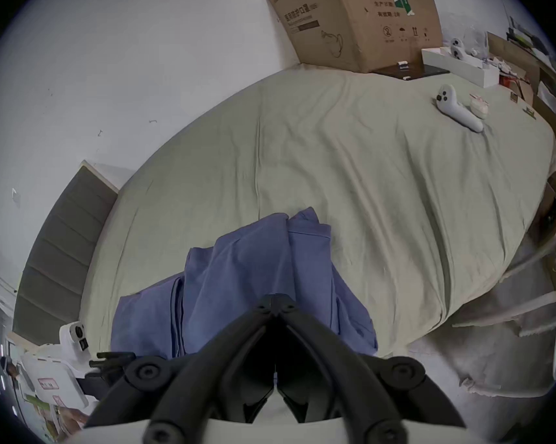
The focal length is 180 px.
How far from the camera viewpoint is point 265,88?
66.3 cm

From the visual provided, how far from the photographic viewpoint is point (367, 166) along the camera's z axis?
9.13 inches

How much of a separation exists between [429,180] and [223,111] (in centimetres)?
80.4

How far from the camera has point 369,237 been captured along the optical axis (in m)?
0.182

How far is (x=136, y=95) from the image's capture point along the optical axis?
0.664 m

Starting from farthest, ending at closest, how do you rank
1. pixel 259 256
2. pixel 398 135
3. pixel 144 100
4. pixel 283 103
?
1. pixel 144 100
2. pixel 283 103
3. pixel 398 135
4. pixel 259 256

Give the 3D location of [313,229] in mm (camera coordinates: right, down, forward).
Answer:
(37, 7, 186)

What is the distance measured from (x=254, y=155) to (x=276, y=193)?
13.4 cm

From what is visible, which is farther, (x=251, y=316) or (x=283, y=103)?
(x=283, y=103)

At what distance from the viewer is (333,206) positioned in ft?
0.727

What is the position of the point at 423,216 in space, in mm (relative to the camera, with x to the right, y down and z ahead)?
(162, -6, 164)

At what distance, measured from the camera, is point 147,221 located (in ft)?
1.416

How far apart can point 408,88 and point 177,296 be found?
648mm

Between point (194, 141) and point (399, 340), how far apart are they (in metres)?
0.771

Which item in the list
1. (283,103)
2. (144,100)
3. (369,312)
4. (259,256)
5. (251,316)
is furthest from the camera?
(144,100)

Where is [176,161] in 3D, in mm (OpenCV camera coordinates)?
(-365, -220, 580)

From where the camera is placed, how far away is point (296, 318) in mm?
77

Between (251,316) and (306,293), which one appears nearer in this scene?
(251,316)

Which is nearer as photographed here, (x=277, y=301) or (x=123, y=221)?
(x=277, y=301)

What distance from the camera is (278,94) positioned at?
1.771ft

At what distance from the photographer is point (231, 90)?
2.787ft

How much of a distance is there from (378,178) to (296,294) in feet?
0.582

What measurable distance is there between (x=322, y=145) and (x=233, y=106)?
59.0 centimetres
